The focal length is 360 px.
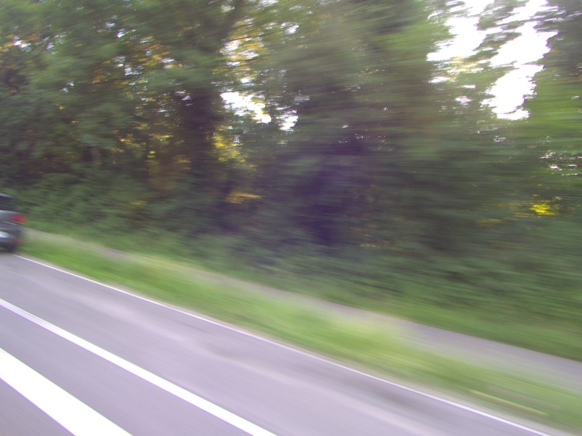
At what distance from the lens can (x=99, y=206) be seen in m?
16.5

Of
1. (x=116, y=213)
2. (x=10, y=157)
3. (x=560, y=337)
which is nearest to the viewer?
(x=560, y=337)

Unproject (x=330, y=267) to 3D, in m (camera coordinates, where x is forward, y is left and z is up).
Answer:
(10.35, -1.15, -1.38)

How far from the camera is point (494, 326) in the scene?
7526 millimetres

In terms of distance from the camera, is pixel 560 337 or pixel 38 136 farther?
pixel 38 136

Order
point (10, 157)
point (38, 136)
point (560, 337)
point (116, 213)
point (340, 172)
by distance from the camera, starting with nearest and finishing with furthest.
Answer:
point (560, 337) → point (340, 172) → point (116, 213) → point (38, 136) → point (10, 157)

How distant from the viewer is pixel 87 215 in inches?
660

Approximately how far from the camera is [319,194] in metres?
11.5

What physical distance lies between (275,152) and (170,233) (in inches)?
236

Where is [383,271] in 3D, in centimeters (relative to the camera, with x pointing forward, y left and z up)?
(919, -238, -132)

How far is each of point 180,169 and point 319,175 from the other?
7.01 m

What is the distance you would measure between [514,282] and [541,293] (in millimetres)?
569

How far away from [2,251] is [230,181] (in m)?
12.1

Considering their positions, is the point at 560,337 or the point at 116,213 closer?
the point at 560,337

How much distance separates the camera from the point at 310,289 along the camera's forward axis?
9530 millimetres

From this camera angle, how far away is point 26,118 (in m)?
17.2

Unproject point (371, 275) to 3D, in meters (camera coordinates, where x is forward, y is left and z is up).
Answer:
(9.08, -2.04, -1.40)

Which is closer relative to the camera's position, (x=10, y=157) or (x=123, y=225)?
(x=123, y=225)

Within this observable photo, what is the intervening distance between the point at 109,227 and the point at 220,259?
6.13 meters

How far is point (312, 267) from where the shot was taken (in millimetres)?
10210

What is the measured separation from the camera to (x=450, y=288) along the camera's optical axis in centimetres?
855

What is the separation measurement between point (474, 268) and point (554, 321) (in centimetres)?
189

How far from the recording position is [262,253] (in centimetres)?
1053
